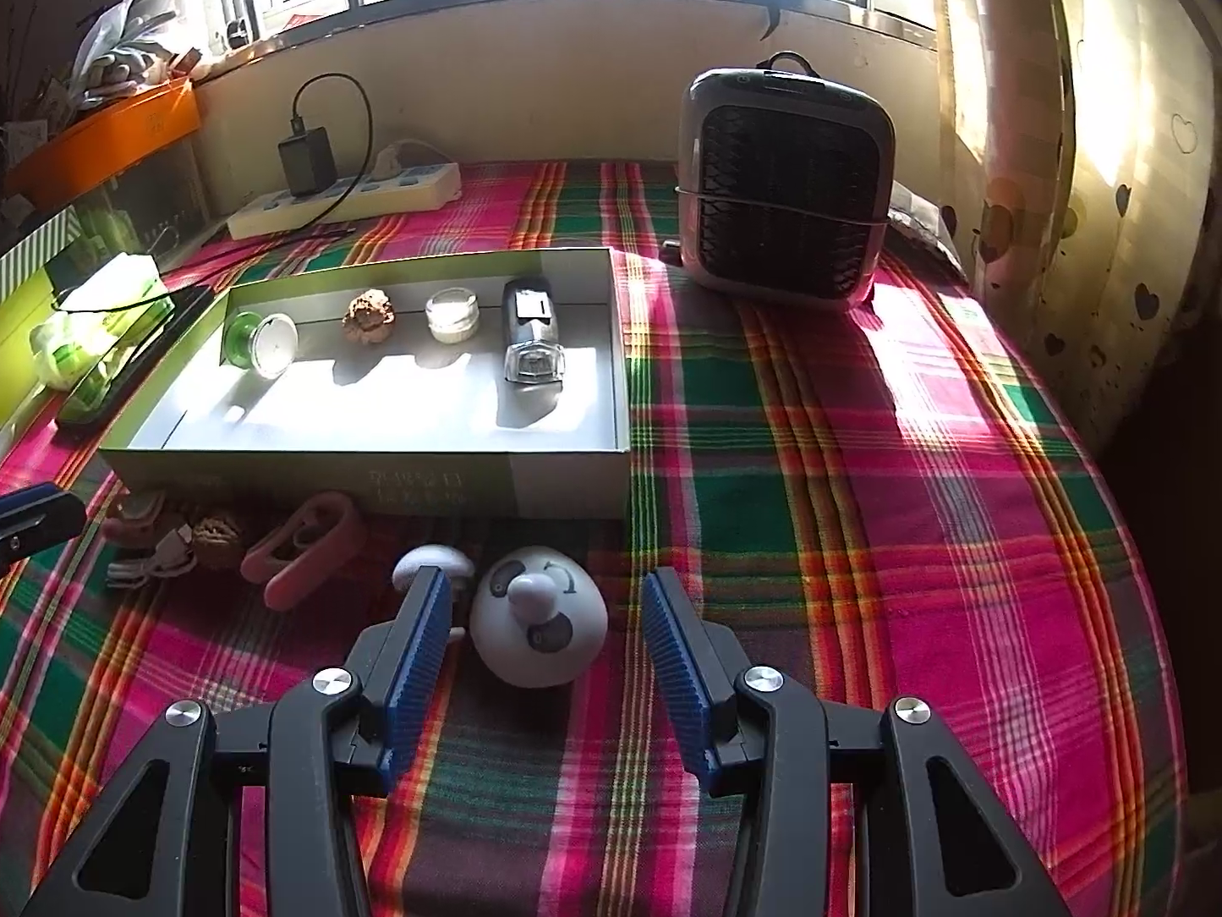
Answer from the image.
For grasp planning purposes, which is wider in reality, the white round toy or the small white jar?
the white round toy
Left or right: in which direction does the walnut need to move to be horizontally centred, with the camera kept still?
right
With respect to the camera, is the small white jar moved farther or closer when it's brought to the white round toy?
closer
If the walnut stays put, does the white round toy need a nudge closer to the camera or farther from the camera to meet it?
farther
Measured from the camera, is the white round toy closer or farther than the dark bottle?
closer
If someone slid the dark bottle over to the white round toy, would it travel up or down in the frame?
down
